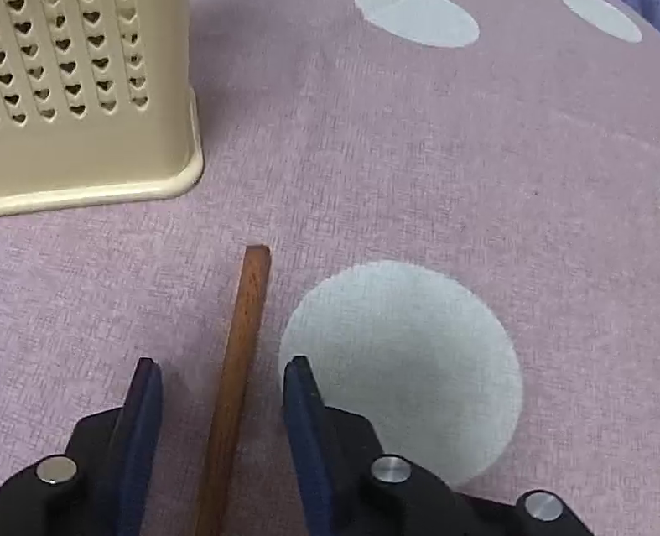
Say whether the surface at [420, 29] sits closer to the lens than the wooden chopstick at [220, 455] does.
no
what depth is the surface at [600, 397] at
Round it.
14 centimetres
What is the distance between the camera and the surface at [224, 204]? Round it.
16 centimetres
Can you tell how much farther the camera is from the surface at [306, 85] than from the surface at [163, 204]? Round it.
4 centimetres
